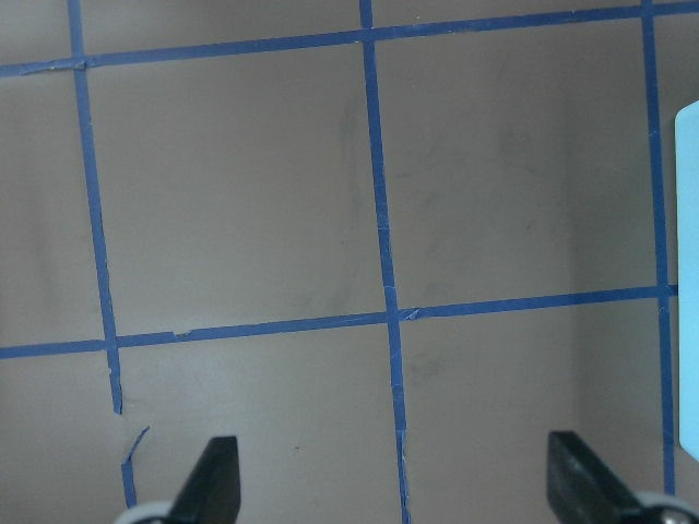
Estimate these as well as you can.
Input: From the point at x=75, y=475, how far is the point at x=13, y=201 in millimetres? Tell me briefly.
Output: Roughly 246 millimetres in a straight line.
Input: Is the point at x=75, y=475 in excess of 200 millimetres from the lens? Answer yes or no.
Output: yes
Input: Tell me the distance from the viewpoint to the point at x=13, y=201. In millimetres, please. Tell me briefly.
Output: About 427 millimetres from the camera.
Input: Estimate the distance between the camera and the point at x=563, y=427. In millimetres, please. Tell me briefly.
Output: Estimated at 448 millimetres.
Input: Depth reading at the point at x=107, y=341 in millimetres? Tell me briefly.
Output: 437 millimetres or so.
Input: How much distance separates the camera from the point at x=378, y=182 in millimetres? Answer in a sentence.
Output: It's 430 millimetres away.
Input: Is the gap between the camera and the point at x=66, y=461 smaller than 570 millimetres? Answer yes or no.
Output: yes
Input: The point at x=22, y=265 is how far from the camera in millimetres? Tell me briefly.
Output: Estimated at 432 millimetres.
